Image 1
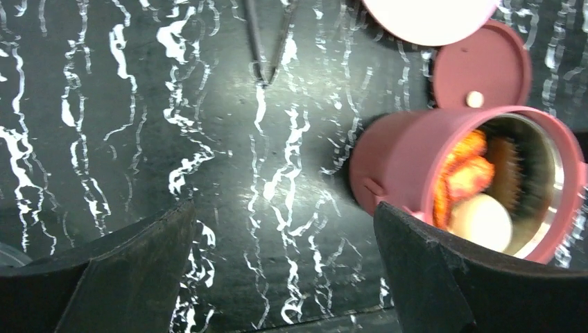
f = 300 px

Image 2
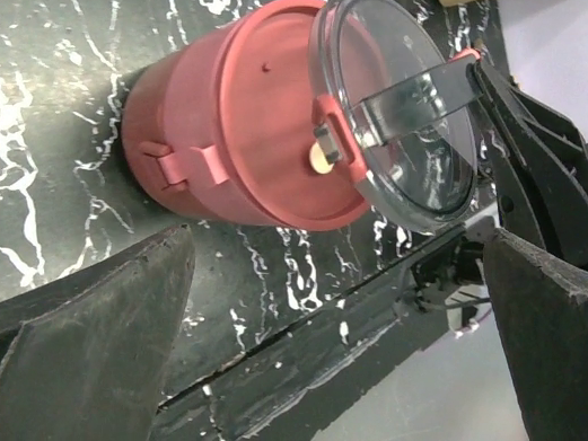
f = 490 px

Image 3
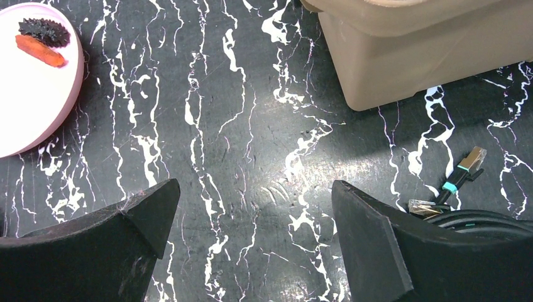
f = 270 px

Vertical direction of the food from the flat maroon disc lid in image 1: down
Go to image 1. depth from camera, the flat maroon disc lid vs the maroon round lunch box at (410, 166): farther
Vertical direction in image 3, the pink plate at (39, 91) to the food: up.
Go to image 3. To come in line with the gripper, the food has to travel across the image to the right.
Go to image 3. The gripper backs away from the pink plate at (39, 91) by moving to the right.
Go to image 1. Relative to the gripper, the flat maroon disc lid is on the right.
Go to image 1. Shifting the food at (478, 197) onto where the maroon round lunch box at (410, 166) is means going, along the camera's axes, 7.7 cm left, 2.8 cm up and 3.1 cm back.
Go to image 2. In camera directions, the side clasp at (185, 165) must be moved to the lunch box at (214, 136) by 2.6 cm right, 1.5 cm up and 3.2 cm back.
